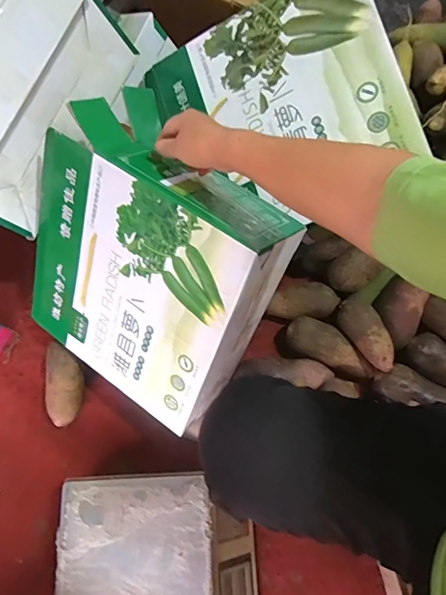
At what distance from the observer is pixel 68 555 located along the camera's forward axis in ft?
1.95

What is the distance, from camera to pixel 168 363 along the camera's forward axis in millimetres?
590

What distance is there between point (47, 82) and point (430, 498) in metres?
0.69

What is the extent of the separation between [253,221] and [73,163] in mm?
260

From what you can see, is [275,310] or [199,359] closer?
[199,359]

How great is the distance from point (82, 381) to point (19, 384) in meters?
0.14

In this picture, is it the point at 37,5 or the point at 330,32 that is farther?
the point at 330,32

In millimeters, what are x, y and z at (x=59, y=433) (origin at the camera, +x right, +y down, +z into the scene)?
(-302, 253, 735)

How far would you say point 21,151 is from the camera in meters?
0.60

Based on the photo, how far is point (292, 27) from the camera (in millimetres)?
617

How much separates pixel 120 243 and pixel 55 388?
325mm

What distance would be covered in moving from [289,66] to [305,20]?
71mm

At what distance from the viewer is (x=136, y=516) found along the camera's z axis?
60.9 centimetres

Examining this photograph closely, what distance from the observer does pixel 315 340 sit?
2.376 feet

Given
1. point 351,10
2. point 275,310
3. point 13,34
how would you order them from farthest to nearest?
1. point 275,310
2. point 351,10
3. point 13,34

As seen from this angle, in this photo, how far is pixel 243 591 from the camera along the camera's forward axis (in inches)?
25.15

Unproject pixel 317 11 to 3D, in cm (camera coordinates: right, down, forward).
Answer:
(13.8, -41.5, 60.4)

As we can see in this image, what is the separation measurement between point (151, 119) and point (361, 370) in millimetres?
550

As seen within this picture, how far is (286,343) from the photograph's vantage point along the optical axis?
775 millimetres

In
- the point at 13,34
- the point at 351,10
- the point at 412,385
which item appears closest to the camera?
the point at 13,34

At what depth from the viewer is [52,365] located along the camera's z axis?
72.0cm

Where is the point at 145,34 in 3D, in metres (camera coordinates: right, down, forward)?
(-0.133, -0.446, 0.704)

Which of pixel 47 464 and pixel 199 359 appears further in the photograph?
pixel 47 464
